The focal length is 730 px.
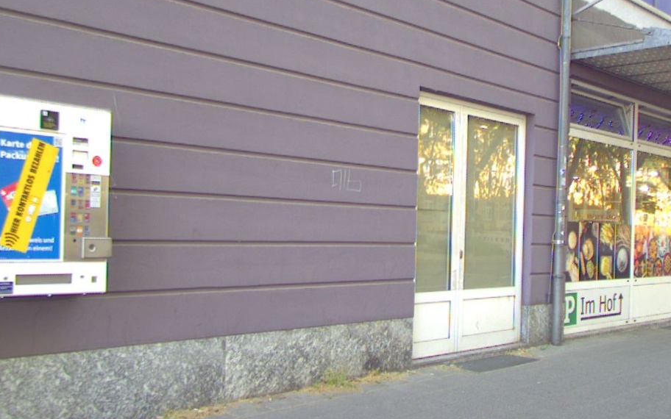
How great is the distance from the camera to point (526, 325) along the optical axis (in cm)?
795

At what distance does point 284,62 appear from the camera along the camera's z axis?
5.49 meters

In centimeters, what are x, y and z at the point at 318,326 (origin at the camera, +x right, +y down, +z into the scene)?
(-13, 89, 572)

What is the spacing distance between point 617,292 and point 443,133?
4006 millimetres

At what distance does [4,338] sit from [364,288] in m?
2.92

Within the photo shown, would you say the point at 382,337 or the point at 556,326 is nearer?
the point at 382,337

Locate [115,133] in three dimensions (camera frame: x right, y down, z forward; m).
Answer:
(-1.36, -0.46, 4.55)

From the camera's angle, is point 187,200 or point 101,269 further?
point 187,200

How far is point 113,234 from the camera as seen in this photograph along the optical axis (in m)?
4.17

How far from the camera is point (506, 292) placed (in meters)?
7.75

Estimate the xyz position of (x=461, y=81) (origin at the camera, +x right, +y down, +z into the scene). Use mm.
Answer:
(1201, -1171, 6971)

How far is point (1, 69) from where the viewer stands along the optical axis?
13.4ft

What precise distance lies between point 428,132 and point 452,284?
1.44m

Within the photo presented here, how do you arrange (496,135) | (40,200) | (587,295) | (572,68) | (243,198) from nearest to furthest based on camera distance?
(40,200) → (243,198) → (496,135) → (572,68) → (587,295)

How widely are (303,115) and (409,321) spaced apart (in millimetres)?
2076

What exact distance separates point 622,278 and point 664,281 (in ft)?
4.25

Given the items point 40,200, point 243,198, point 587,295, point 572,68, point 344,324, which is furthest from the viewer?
point 587,295

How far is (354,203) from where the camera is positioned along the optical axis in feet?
19.6

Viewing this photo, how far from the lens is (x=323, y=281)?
5.76 meters

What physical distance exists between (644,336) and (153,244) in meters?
6.52

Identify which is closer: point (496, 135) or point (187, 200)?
point (187, 200)

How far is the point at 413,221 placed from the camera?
653 cm

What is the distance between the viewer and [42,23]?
13.9 ft
